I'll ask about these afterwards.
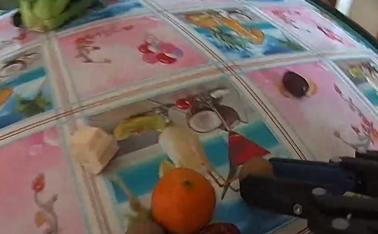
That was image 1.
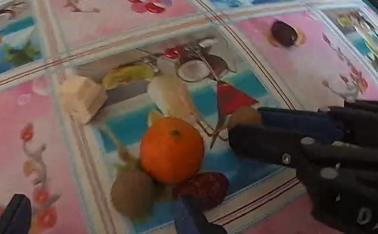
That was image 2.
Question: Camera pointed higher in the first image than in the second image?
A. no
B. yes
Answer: B. yes

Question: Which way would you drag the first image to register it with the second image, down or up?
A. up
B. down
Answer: A. up

